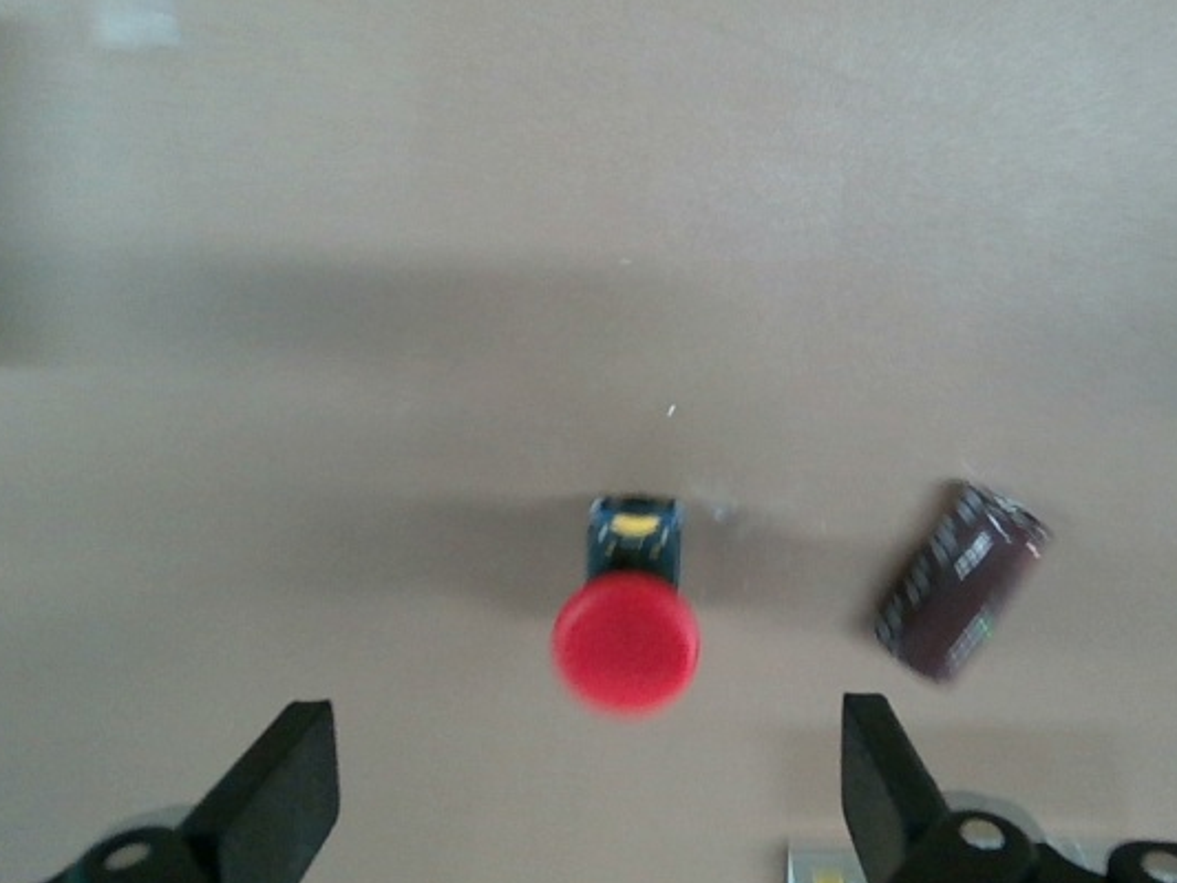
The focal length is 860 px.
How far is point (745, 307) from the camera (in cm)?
28.1
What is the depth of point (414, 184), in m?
0.274
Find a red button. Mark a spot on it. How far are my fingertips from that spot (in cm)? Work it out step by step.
Where the fingertips would meet: at (593, 717), depth: about 16.4 cm
Red button: at (628, 632), depth: about 22.7 cm
Ahead = object depth - fingertip depth = 22.7 - 16.4 = 6.3 cm
Right of the fingertips: about 0.5 cm
Down from the fingertips: about 0.1 cm
Total distance = sqrt(ahead^2 + right^2 + down^2) = sqrt(6.3^2 + 0.5^2 + 0.1^2) = 6.3 cm
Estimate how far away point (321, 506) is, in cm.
29.9
